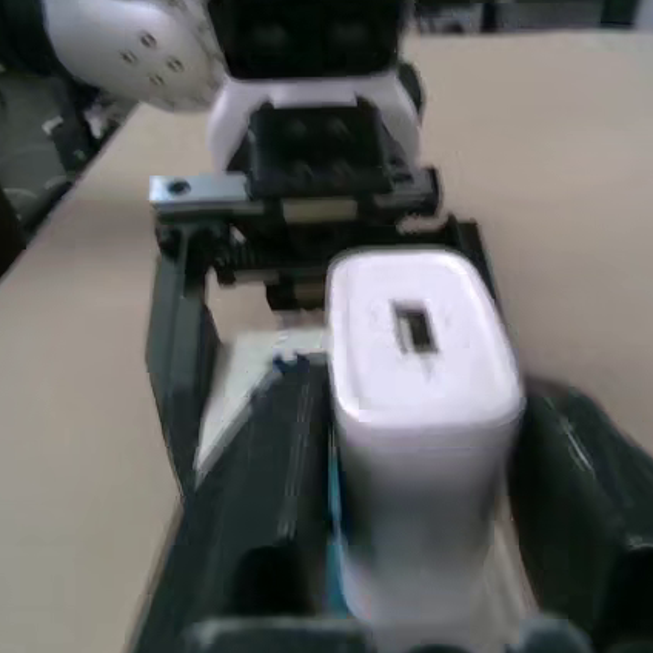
How broad is the white charger? No need to be exact.
Answer:
~2 cm.
Estimate the actual length of the white charger. No need to be exact.
Answer:
~6 cm.
